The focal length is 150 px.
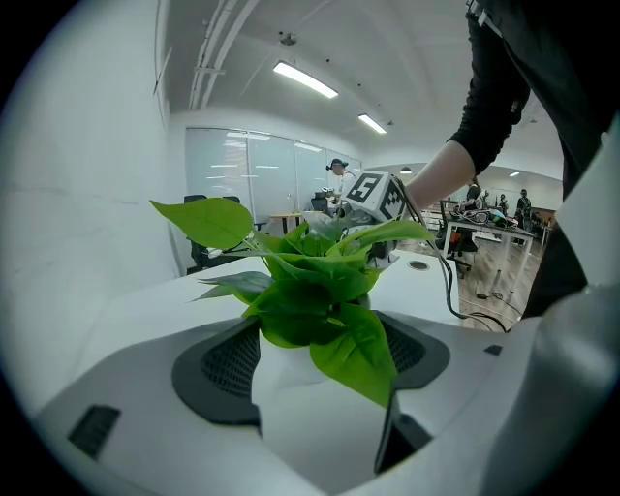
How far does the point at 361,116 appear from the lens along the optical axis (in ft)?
8.442

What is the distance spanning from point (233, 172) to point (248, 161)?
1.187 ft

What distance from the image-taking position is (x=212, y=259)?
139.1 cm

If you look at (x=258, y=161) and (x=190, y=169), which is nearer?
(x=190, y=169)

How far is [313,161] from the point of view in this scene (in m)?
3.368

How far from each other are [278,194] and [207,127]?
1.829 m

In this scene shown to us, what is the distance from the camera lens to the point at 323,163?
359.2 centimetres

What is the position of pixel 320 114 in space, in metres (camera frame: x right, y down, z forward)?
(0.201, -3.465, 3.097)

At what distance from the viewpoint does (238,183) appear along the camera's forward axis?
2375 millimetres

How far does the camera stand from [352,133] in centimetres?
406.6

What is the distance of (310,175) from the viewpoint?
11.149 feet

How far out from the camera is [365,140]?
4538 mm

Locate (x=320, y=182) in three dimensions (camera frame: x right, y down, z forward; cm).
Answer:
(19.9, -165.7, 364.8)

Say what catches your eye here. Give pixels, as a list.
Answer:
- white pot [291, 374]

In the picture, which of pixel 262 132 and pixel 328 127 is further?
pixel 328 127

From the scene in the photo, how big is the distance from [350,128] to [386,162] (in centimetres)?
171.2

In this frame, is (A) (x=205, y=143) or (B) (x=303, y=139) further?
(B) (x=303, y=139)

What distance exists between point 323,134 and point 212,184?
120.19 inches
